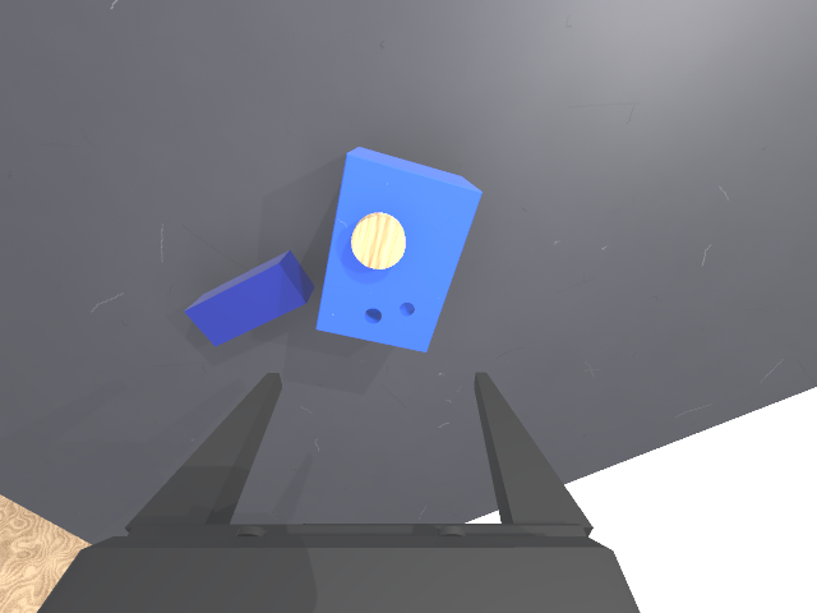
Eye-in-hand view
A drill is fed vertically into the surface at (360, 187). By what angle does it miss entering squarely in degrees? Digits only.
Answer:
0
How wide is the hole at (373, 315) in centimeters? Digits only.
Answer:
1
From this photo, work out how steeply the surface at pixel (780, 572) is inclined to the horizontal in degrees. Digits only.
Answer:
90
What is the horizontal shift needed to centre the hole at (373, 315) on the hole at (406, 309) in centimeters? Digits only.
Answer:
2
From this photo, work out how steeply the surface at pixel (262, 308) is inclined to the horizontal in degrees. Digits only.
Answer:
0
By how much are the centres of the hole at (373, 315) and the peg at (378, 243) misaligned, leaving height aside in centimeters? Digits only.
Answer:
4
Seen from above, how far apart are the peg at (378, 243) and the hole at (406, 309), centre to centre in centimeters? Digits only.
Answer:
4
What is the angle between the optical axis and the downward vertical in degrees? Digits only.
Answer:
27
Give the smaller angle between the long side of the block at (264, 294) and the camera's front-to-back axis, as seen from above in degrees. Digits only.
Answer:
68
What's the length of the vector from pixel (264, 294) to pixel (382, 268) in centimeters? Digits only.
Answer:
9
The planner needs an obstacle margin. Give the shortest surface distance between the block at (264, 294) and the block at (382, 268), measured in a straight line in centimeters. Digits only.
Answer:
1
